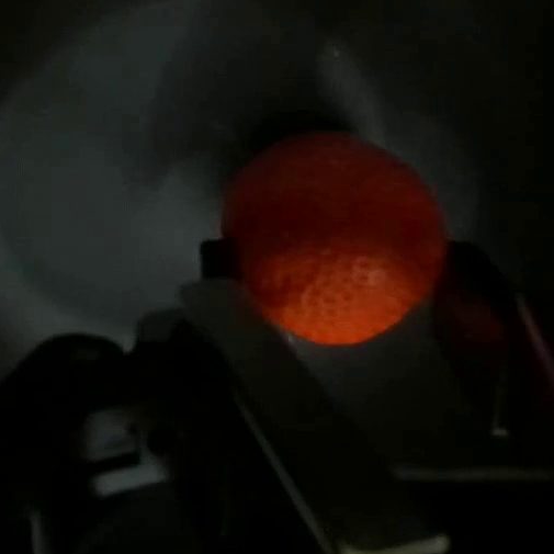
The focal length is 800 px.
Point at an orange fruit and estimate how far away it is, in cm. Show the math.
Pixel: (330, 215)
Endpoints: (287, 140), (383, 331)
Size in the image = √((383 − 287)² + (331 − 140)²) = 214 px
Physical size ≈ 4.1 cm
Depth = focal length × physical size / size in the image = 800 × 4.1 / 214 = 15.3 cm
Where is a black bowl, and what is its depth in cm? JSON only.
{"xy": [408, 3], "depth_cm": 15.2}
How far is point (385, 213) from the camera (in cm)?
14.8
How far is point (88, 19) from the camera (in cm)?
15.1
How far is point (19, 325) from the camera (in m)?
0.188
